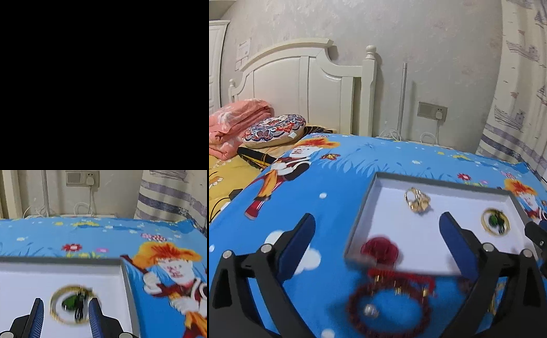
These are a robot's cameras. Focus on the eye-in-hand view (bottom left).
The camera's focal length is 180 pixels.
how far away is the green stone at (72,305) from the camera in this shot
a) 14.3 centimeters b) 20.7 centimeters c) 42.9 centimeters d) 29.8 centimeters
b
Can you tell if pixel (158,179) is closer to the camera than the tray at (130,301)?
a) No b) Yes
a
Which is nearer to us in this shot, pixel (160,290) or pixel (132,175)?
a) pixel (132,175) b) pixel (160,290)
b
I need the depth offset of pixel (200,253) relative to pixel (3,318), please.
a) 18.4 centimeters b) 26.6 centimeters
a
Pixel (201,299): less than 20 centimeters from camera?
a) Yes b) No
b
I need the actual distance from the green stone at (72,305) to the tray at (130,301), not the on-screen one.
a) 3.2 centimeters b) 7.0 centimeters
b
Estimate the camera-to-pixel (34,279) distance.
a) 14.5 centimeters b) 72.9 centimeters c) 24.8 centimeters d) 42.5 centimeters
c
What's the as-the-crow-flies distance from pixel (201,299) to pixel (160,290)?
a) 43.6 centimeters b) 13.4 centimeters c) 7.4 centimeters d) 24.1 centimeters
c
